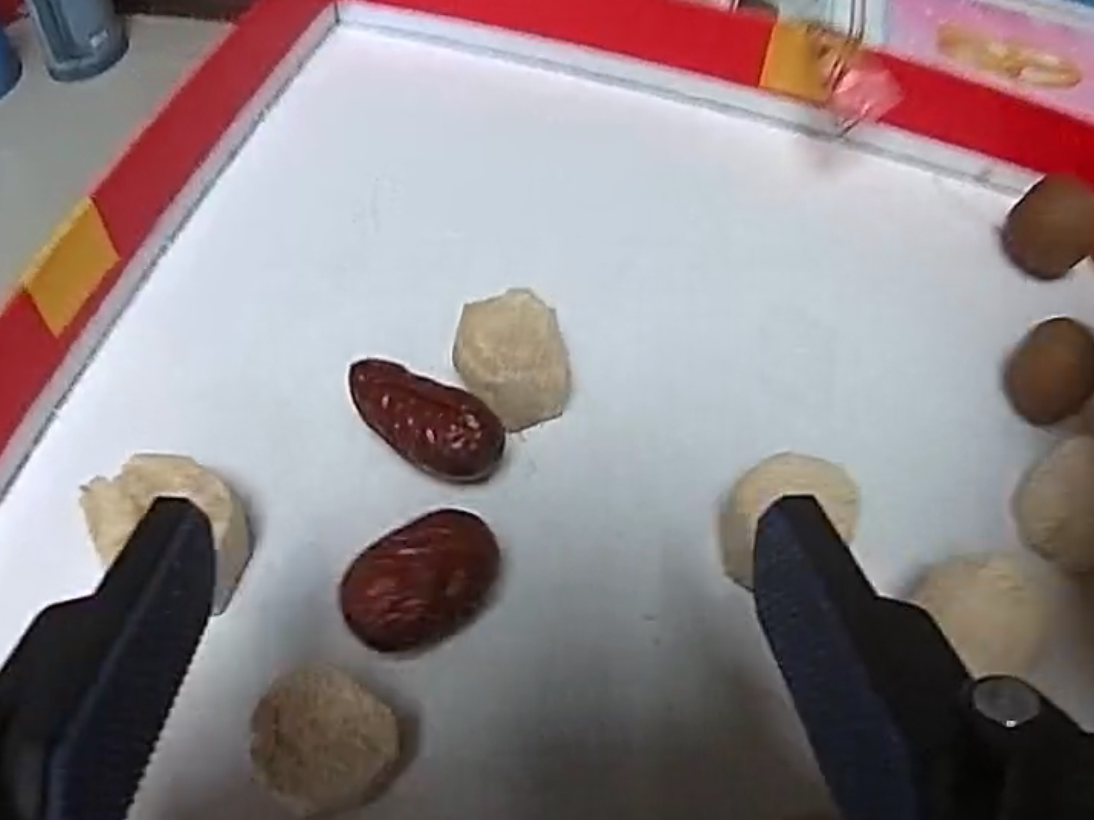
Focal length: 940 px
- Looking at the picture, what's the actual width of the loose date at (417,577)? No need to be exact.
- 3 cm
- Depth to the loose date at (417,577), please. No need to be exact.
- 14 cm
